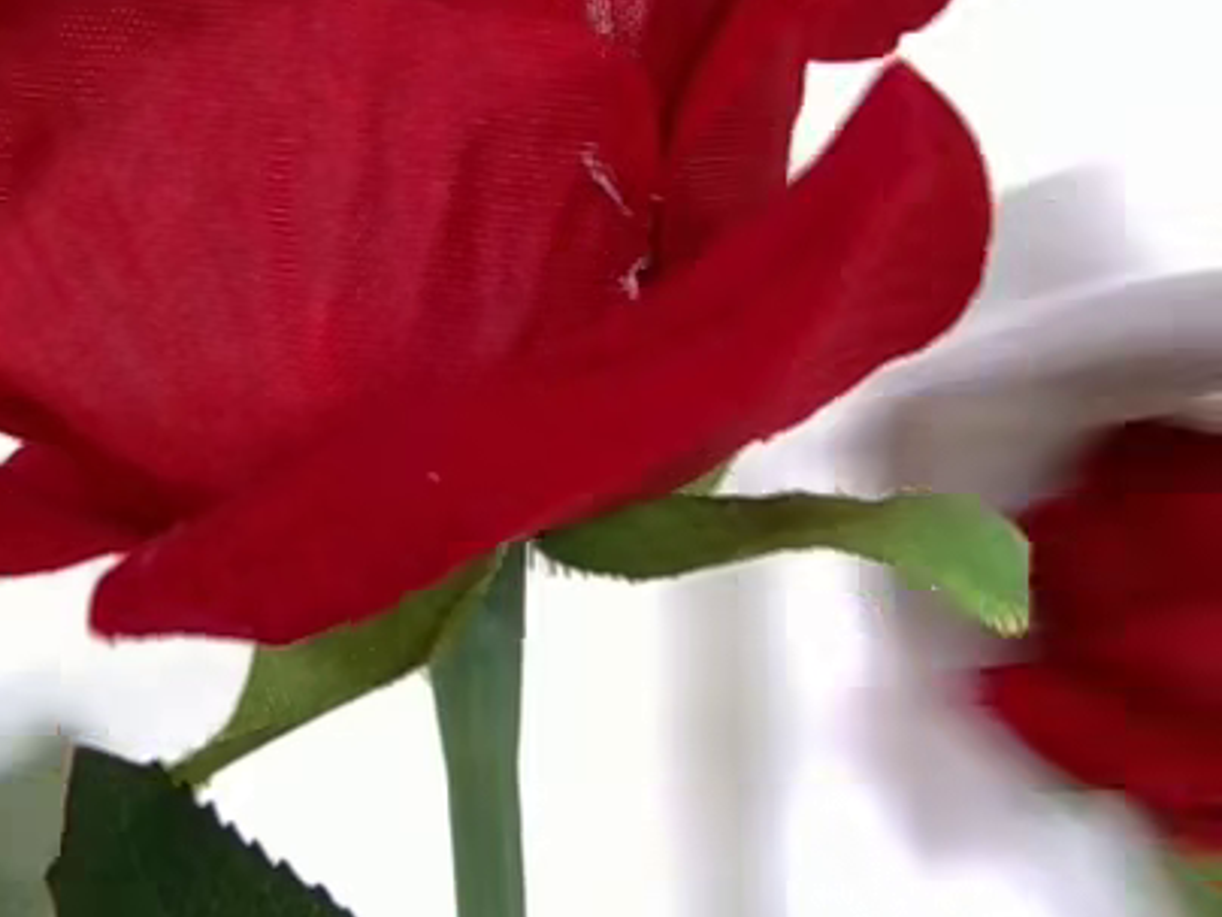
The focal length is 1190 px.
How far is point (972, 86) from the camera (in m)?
0.247
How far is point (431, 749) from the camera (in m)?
0.255
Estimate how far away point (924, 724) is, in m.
0.239
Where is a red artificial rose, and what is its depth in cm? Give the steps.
Position in the image: (1123, 661)
Opposite edges: (1101, 437), (1101, 788)
Size in the image = 788 - 437 = 351 px
Physical size ~ 6.3 cm
Depth = focal length * physical size / size in the image = 1190 * 6.3 / 351 = 21.4 cm
